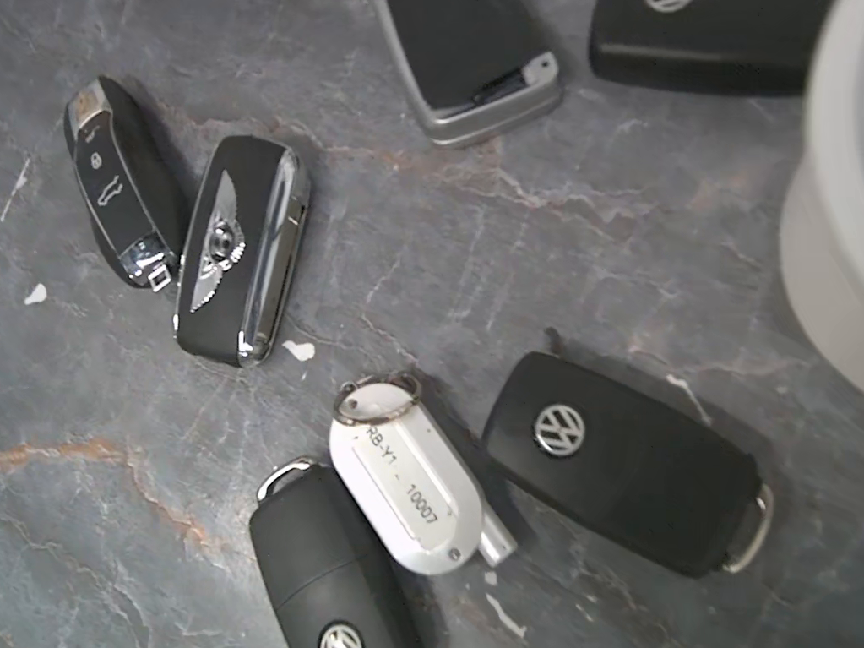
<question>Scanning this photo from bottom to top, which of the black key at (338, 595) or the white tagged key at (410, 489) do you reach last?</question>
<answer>The white tagged key</answer>
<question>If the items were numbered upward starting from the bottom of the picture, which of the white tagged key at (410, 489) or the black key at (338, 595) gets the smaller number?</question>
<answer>The black key</answer>
